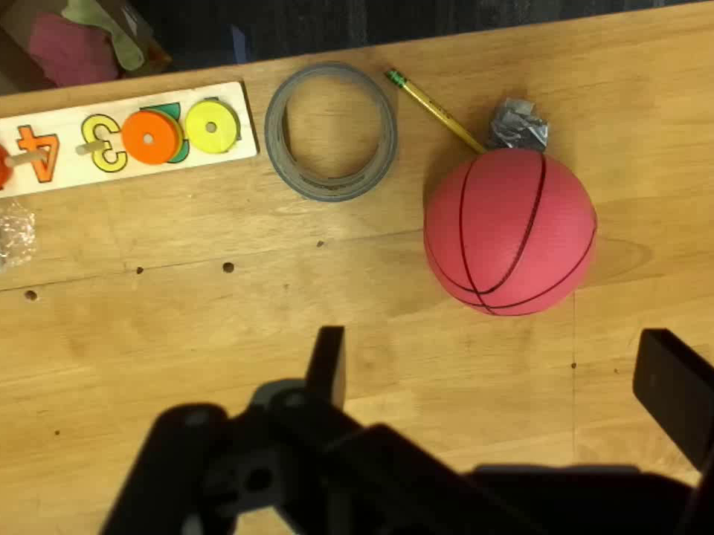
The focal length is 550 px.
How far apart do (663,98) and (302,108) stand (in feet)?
0.918

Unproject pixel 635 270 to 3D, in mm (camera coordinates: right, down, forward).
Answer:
(244, 2, 465)

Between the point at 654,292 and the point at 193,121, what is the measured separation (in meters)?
0.408

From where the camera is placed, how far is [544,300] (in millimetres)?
352

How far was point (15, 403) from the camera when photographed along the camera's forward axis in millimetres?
492

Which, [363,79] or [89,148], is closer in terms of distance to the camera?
[363,79]

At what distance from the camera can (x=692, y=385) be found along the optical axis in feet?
0.416

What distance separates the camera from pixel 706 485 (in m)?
0.082

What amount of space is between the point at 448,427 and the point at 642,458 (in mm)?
207

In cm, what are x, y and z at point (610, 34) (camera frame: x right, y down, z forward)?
(18.8, -17.3, 39.5)

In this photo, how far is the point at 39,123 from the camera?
39.5 centimetres

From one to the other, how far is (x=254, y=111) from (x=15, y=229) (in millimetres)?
206

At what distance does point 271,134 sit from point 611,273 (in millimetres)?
310

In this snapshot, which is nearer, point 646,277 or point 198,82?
point 198,82

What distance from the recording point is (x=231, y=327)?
474 millimetres

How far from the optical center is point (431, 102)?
15.87 inches

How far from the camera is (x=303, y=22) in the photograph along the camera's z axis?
46.62 inches

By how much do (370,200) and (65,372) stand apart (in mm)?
301

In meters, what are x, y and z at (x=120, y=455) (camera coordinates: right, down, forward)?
(-0.217, 0.174, 0.517)

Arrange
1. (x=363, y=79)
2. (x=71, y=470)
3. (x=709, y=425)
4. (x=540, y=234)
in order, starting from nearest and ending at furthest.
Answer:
1. (x=709, y=425)
2. (x=540, y=234)
3. (x=363, y=79)
4. (x=71, y=470)

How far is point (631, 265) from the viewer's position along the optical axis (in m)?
0.463

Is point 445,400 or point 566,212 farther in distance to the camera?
point 445,400

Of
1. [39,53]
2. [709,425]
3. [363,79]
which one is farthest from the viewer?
[39,53]
